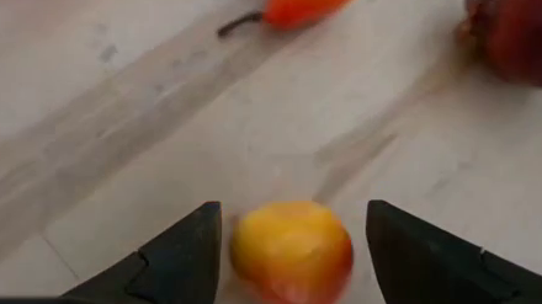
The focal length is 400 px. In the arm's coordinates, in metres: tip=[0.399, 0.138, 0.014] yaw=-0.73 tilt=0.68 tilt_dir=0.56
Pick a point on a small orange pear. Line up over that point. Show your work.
Small orange pear: at (290, 260)
Where the gripper would land: (294, 216)
Offset right in the picture ≈ -0.005 m
Offset up in the picture ≈ -0.012 m
Picture right, in the arm's axes = (cos(yaw), sin(yaw)) = (cos(-0.73), sin(-0.73)) = (0.745, -0.667)
Picture up, in the arm's axes = (-sin(yaw), cos(yaw)) = (0.667, 0.745)
Move = offset right · picture right + offset up · picture up = -0.005 · (0.745, -0.667) + (-0.012) · (0.667, 0.745) = (-0.012, -0.006) m
Goal = tip + move = (0.399, 0.138) + (-0.012, -0.006) = (0.387, 0.132) m
Length of the move = √((-0.012)² + (-0.006)²) = 0.013 m
Lined up to begin with (within 0.02 m)? 0.013 < 0.02, so yes
